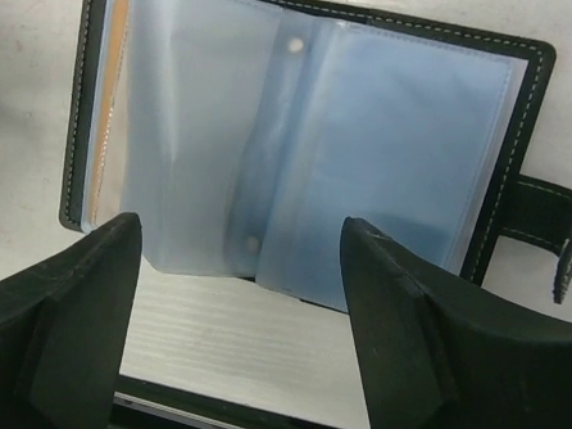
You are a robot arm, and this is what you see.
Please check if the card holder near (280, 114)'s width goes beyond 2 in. Yes
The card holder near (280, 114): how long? ~6.2 in
